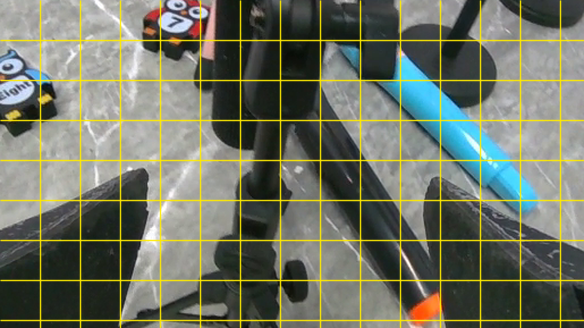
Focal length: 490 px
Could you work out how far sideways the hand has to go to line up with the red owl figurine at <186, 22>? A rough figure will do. Looks like 11 cm to the left.
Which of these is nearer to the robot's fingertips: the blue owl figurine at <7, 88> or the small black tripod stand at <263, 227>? closer: the small black tripod stand
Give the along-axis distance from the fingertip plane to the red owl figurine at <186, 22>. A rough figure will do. It's 28 cm.
